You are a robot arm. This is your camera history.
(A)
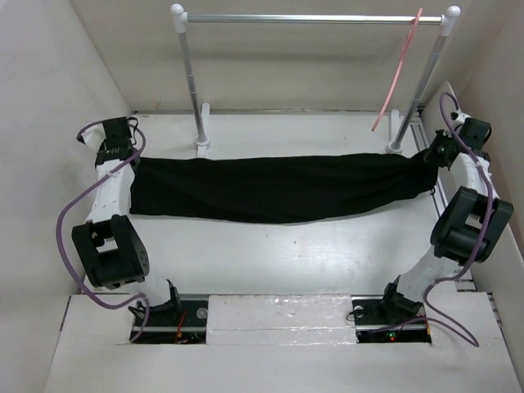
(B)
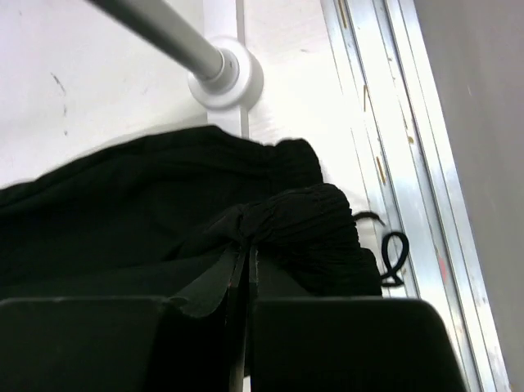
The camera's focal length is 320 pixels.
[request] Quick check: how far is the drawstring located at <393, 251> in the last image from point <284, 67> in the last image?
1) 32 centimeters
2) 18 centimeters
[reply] 2)
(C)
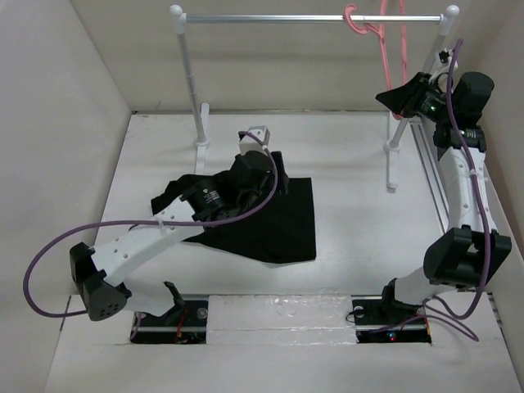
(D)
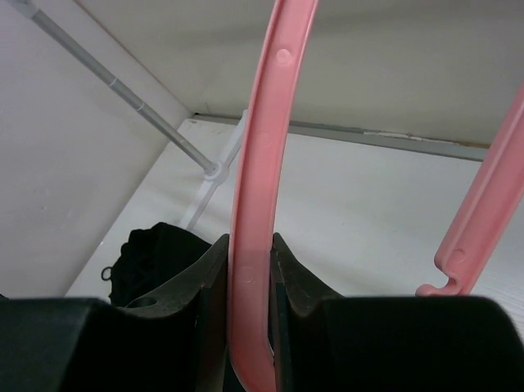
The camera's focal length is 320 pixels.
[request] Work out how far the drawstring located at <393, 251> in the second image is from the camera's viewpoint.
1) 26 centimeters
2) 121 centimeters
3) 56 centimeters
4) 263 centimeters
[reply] 1)
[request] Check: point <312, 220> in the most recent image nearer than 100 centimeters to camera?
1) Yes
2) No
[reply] 1)
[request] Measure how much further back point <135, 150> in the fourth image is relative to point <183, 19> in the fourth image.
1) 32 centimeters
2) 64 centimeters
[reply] 1)
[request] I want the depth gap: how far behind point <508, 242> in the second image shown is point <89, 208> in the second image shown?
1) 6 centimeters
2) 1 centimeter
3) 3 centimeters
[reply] 1)
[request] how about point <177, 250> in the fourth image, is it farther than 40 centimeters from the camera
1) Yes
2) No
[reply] 1)
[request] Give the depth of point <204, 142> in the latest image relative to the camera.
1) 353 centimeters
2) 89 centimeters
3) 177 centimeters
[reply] 2)
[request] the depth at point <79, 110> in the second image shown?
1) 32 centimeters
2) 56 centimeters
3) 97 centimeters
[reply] 1)
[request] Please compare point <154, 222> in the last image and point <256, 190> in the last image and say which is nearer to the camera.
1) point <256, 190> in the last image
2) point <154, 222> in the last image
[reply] 1)
